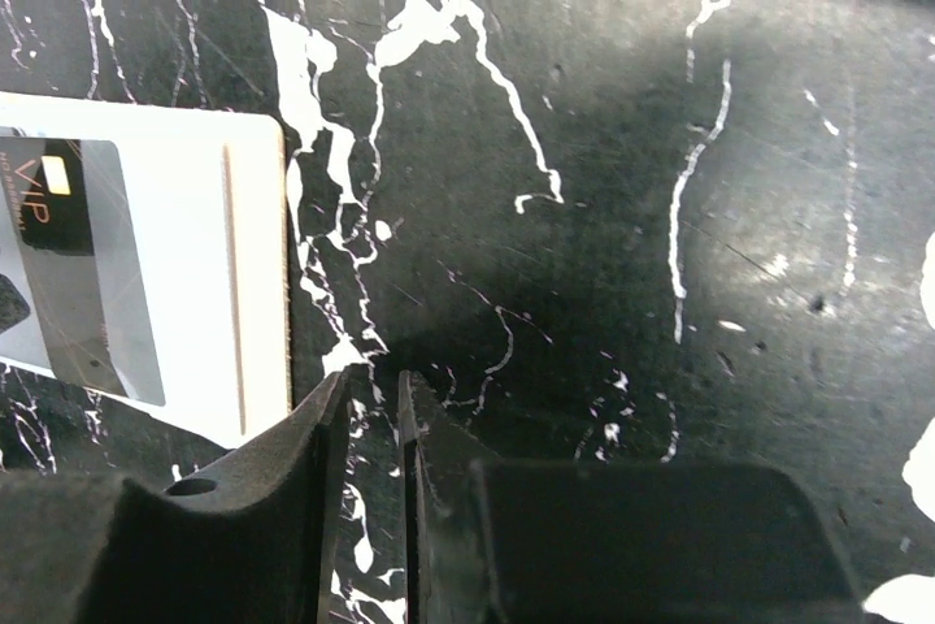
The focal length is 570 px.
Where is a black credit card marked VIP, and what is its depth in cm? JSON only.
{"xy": [34, 159], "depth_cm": 16.7}
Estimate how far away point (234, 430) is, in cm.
18.0
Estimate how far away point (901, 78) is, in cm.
9.0
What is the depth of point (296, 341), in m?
0.16
